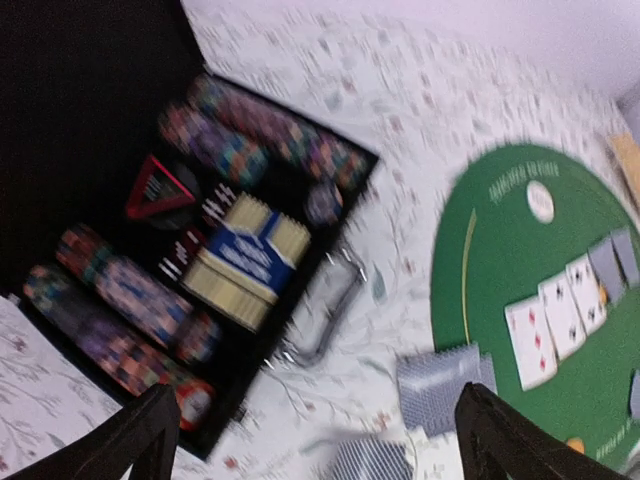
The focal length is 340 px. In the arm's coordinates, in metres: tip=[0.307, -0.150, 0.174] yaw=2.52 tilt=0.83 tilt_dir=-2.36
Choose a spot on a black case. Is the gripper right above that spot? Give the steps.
Black case: pixel (92, 69)
Where the gripper would land: (278, 378)
Error right in the image ~ -0.173 m
Error up in the image ~ 0.216 m
Image right, in the arm's axes = (cos(yaw), sin(yaw)) = (cos(2.52), sin(2.52)) = (-0.813, 0.582)
Image up, in the arm's axes = (-sin(yaw), cos(yaw)) = (-0.582, -0.813)
Move = error right * image right + error up * image up = -0.173 * (-0.813, 0.582) + 0.216 * (-0.582, -0.813) = (0.015, -0.276) m
Goal = tip + move = (0.307, -0.150) + (0.015, -0.276) = (0.322, -0.426) m
Length of the move = sqrt(0.015**2 + (-0.276)**2) = 0.276 m
Lined up (within 0.02 m)? 0.276 >= 0.02, so no
